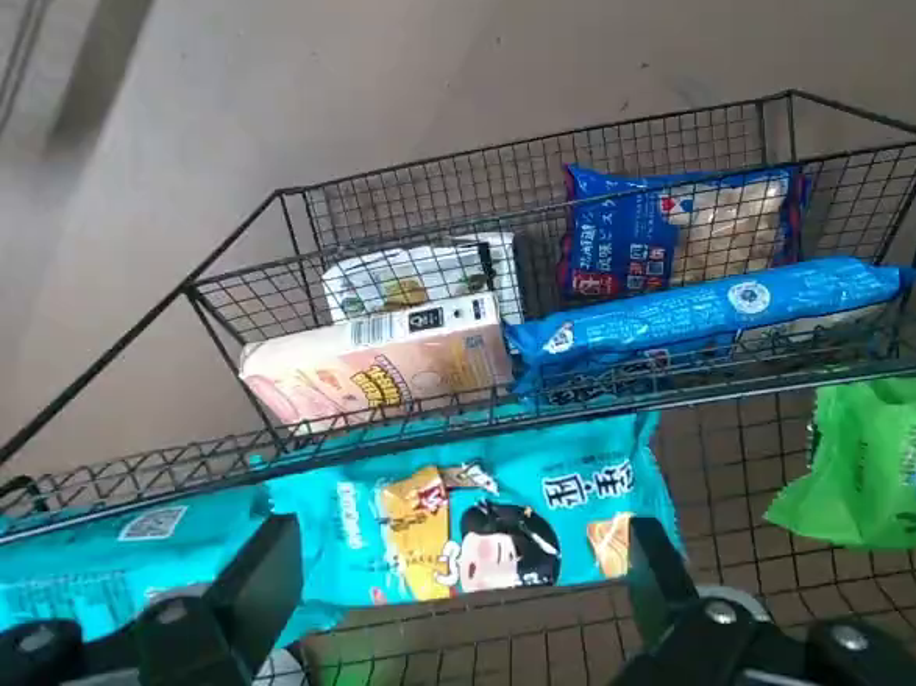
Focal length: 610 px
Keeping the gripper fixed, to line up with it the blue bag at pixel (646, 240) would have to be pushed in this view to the left.
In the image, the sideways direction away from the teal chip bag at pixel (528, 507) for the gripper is left.
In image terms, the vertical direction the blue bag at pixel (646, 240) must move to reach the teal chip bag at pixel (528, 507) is down.
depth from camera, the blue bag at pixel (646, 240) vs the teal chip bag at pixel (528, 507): farther
